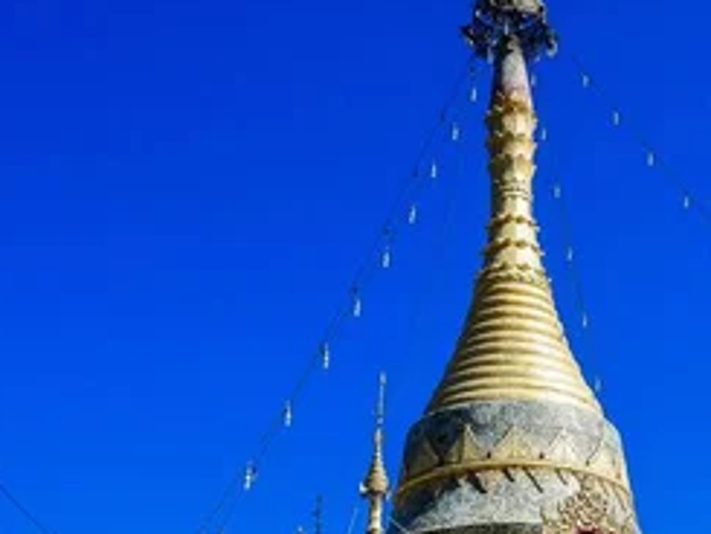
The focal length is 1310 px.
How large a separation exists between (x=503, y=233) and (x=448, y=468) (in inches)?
234

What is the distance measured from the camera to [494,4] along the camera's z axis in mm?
31167

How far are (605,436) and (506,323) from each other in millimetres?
2974

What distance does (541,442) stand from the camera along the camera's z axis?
23.1 m

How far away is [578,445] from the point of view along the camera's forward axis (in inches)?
921

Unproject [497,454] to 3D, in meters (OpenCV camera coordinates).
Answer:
(2.53, 3.33, 23.08)

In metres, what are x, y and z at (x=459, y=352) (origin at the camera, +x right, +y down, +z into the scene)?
(2.06, 1.69, 25.60)

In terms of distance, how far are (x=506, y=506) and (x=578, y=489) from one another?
54.8 inches

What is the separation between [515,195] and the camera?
27820mm

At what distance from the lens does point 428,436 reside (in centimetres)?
2415

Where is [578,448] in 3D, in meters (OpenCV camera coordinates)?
(4.04, 3.28, 23.35)

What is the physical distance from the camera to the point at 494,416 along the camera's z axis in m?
23.5

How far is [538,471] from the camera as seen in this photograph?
897 inches

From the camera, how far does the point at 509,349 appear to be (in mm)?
24853

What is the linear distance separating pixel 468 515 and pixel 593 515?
258 cm

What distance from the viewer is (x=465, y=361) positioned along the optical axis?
82.6 feet
